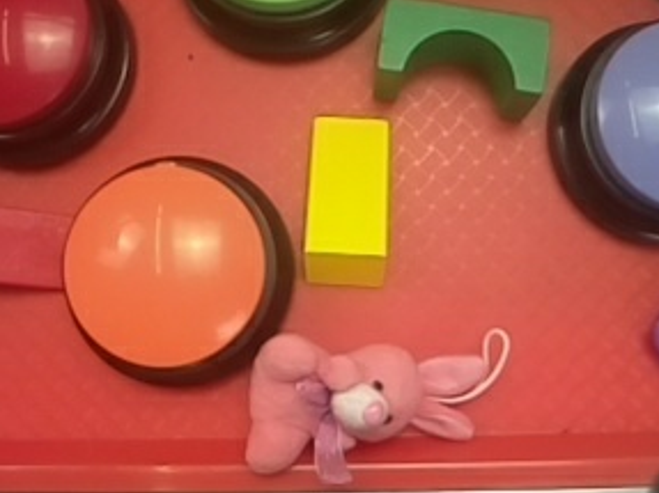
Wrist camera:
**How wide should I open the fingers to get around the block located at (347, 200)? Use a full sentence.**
A gripper closing on the block located at (347, 200) needs an opening of about 31 mm.

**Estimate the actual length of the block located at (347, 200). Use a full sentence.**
The actual length of the block located at (347, 200) is close to 64 mm.

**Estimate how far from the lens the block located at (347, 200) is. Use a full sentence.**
The block located at (347, 200) lies at roughly 278 mm from the camera.

